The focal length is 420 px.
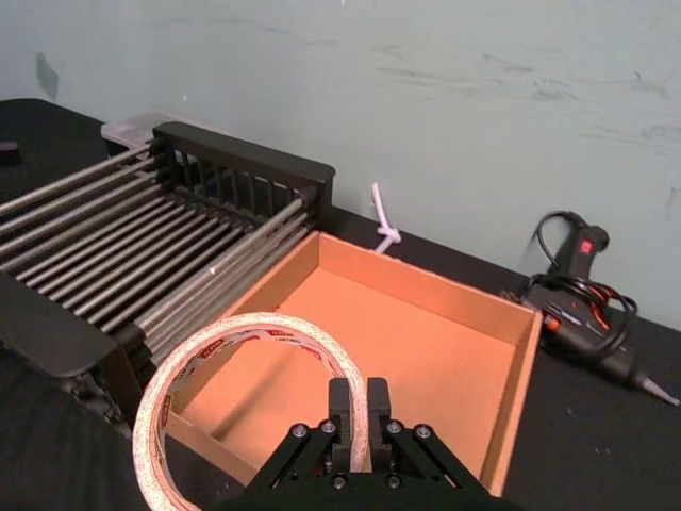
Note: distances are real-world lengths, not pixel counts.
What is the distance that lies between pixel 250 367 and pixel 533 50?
319 mm

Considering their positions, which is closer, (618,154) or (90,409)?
(90,409)

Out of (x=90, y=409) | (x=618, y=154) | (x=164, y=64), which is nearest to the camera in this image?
(x=90, y=409)

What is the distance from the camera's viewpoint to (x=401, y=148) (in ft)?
1.361

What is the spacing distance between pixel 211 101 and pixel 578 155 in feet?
1.383

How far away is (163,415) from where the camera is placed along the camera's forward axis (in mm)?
176

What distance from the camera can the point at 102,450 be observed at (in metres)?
0.256

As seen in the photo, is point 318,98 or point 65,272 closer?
point 65,272

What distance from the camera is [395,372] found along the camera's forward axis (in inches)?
12.16

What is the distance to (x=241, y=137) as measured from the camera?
1.739ft

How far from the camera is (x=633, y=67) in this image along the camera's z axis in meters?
0.290

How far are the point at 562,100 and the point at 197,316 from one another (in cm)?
31.5

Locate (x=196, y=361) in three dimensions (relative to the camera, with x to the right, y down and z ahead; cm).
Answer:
(-6.6, 4.5, 18.7)

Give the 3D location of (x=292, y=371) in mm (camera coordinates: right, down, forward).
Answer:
(-37, 80, 306)

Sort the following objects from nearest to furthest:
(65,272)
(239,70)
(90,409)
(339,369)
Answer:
1. (339,369)
2. (90,409)
3. (65,272)
4. (239,70)

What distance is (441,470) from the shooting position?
14.2 centimetres

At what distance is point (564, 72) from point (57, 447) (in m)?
0.432

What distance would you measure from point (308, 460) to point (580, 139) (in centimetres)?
32.0

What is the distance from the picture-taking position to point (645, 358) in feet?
1.080

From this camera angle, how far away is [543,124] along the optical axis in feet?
1.108

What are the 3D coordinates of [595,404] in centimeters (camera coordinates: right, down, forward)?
(17.9, 10.1, 29.5)

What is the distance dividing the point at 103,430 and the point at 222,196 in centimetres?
25.2
